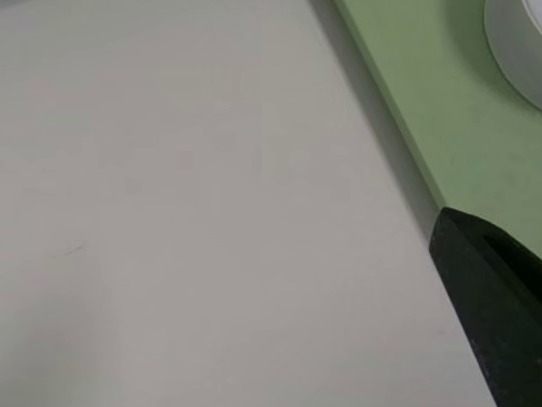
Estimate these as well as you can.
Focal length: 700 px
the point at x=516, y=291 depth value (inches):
4.1
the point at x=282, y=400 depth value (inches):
10.9
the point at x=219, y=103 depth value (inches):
12.6
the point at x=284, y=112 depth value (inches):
12.7
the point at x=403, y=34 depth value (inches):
13.4
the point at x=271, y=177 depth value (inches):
12.2
